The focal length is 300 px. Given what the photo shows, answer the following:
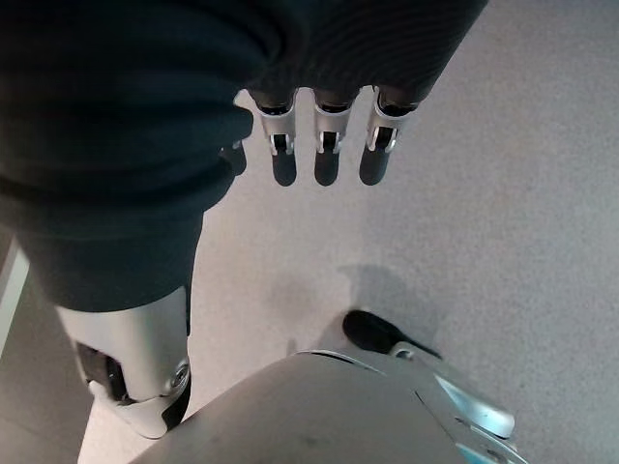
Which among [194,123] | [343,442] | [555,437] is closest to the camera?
[194,123]

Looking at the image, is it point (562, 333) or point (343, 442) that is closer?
point (343, 442)

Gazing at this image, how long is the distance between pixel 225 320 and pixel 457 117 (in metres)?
0.646

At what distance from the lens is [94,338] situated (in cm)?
7.8

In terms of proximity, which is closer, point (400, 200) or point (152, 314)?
point (152, 314)

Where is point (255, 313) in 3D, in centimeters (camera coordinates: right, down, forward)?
(-8.2, 13.9, 64.1)

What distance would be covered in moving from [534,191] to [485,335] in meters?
0.292

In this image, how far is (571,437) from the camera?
52.5 centimetres

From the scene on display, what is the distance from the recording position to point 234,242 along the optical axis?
0.681 m

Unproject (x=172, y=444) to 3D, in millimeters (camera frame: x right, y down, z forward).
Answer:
(-36, 58, 91)

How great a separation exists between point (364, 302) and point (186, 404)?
551 mm

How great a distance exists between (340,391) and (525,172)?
0.672 meters

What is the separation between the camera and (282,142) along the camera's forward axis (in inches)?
6.73

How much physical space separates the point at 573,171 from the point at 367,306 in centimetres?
46.7

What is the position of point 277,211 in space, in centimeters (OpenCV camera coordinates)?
(-4.0, -8.2, 68.2)

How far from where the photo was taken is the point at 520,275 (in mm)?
574

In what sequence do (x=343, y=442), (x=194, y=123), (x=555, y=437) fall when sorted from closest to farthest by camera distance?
(x=194, y=123) < (x=343, y=442) < (x=555, y=437)

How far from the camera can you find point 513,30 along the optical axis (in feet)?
2.095

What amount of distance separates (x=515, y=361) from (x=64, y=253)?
699 mm

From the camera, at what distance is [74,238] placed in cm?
6.1

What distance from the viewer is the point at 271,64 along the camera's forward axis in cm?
7.4

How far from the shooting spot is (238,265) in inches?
26.32

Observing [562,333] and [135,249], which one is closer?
[135,249]
